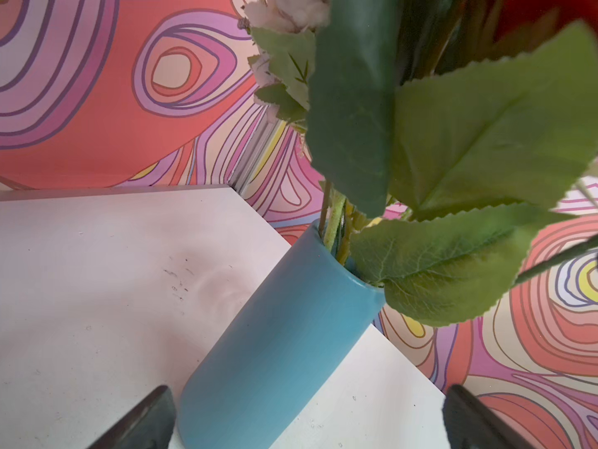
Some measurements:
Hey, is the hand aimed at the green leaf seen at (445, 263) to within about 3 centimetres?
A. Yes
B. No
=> B
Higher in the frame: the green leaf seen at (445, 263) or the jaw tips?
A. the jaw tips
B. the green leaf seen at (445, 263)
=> B
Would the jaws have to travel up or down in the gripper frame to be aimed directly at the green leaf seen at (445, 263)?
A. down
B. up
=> B
